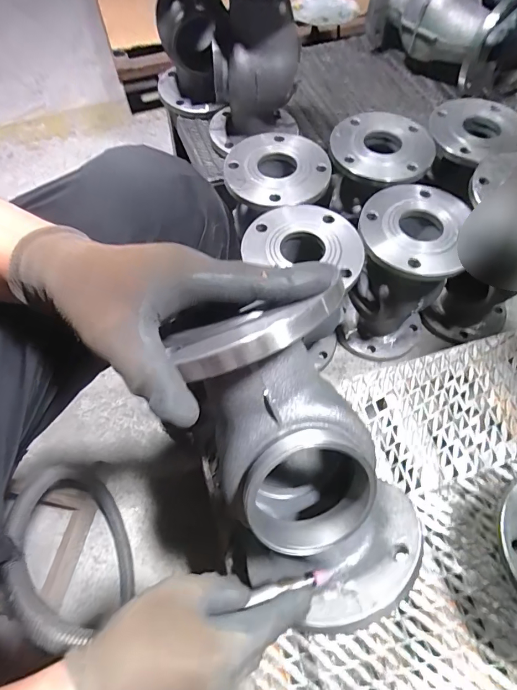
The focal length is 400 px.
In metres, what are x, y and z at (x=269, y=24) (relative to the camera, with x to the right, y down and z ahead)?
(0.017, -0.496, 0.625)

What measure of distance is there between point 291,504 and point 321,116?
2.643 ft

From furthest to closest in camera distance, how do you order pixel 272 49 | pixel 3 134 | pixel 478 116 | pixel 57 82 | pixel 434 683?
1. pixel 57 82
2. pixel 3 134
3. pixel 478 116
4. pixel 272 49
5. pixel 434 683

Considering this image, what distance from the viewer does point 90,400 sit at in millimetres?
776

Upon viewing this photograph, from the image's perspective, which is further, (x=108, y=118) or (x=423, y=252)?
(x=108, y=118)

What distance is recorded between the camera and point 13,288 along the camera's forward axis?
0.906 feet

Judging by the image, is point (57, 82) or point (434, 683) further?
point (57, 82)

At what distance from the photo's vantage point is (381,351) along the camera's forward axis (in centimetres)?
80.2

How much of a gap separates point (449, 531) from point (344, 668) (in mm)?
191

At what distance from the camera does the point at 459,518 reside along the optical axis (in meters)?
0.489

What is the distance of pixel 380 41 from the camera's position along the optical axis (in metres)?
1.018

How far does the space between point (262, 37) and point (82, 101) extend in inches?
35.09

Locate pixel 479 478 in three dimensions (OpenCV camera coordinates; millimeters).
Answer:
(280, 169, 512)

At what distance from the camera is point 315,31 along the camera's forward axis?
1.054m

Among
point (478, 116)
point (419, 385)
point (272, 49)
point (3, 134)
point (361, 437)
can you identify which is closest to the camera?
point (361, 437)

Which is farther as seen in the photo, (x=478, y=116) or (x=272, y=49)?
(x=478, y=116)

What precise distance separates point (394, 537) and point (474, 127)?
731 mm

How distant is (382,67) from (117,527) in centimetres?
111.0

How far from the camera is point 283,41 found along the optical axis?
618 millimetres

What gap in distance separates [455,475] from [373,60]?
0.972m

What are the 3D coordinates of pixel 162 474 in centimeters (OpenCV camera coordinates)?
(-16.8, 22.6, 70.5)

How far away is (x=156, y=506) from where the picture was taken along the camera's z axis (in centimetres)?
68.4

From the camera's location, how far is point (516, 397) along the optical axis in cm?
56.1
